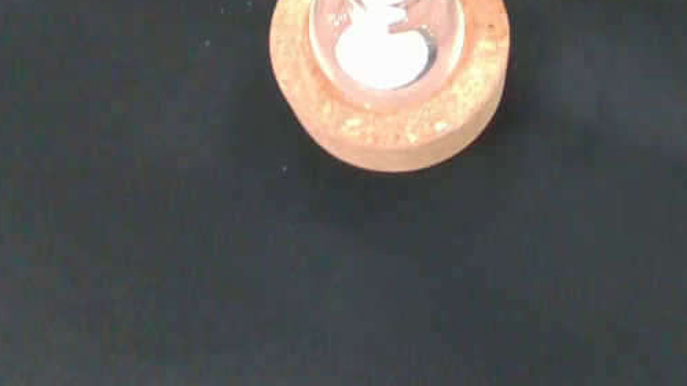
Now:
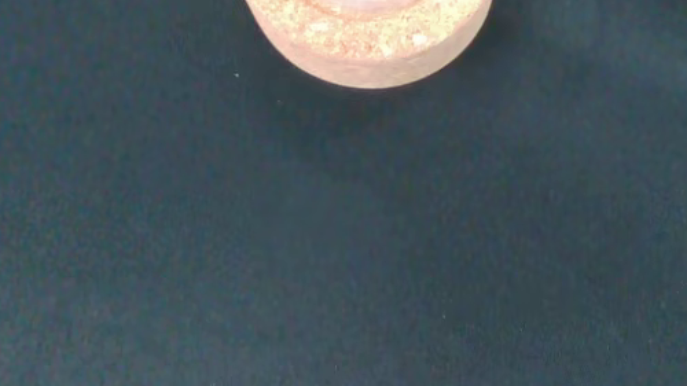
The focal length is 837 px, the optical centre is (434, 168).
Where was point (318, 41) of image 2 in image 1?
[352, 135]
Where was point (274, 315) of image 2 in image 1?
[328, 379]
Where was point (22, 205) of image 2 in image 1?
[106, 295]
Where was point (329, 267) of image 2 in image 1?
[374, 333]
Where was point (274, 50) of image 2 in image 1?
[316, 145]
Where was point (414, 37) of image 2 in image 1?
[435, 125]
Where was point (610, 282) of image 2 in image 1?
[631, 331]
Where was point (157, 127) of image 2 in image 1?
[218, 218]
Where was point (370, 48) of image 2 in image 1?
[398, 137]
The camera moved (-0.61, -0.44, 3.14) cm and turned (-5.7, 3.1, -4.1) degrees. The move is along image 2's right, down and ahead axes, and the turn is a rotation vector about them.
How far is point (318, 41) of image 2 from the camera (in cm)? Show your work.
Match in image 1: (352, 135)
Lens distortion: small
With the camera's turn undone = (352, 135) rotated by (5.7, -3.1, 4.1) degrees = (311, 43)
Parallax in x = 311 - 318 = -7 px, too small to triangulate
Estimated depth ≈ 23.1 cm
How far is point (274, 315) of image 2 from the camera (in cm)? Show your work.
Match in image 1: (328, 379)
Lens distortion: small
With the camera's turn undone = (328, 379) rotated by (5.7, -3.1, 4.1) degrees = (272, 284)
Parallax in y = 284 - 315 = -31 px
Pixels from centre = 284 - 168 = 116 px
Depth = (focal length × move down - pixels from centre × move ahead) / parallax = (837 × (-0.44) - 116 × 3.14) / (-31) = (-368.28 - 364.24) / (-31) = -732.52 / (-31) = 23.6 cm
